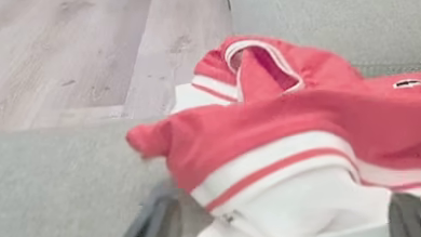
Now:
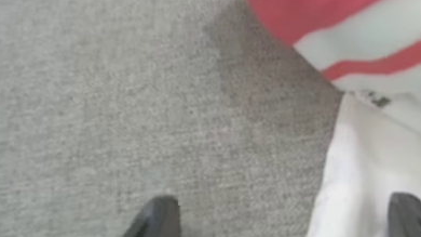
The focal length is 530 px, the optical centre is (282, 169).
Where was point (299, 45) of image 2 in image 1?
[192, 193]
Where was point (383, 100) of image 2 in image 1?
[230, 218]
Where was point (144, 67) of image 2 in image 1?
[114, 206]
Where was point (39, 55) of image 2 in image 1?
[56, 200]
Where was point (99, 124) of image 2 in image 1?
[87, 231]
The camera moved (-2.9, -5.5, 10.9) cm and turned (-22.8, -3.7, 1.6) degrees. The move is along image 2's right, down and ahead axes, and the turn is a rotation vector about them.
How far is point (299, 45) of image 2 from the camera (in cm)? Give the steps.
In image 1: (192, 193)
Lens distortion: small
Corrected for the turn = (192, 193) rotated by (22.8, 3.7, -1.6) degrees = (220, -23)
Disparity in x = 220 - 299 = -79 px
Pixels from centre = 220 - 282 = -62 px
Depth = (focal length × move right - pixels from centre × move ahead) / disparity = (530 × (-2.9) - (-62) × 10.9) / (-79) = (-1537 - (-675.8)) / (-79) = -861.2 / (-79) = 10.9 cm
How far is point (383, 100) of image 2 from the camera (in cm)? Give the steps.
In image 1: (230, 218)
Lens distortion: small
Corrected for the turn = (230, 218) rotated by (22.8, 3.7, -1.6) degrees = (262, 3)
Disparity in x = 262 - 383 = -121 px
Pixels from centre = 262 - 282 = -20 px
Depth = (focal length × move right - pixels from centre × move ahead) / disparity = (530 × (-2.9) - (-20) × 10.9) / (-121) = (-1537 - (-218)) / (-121) = -1319 / (-121) = 10.9 cm
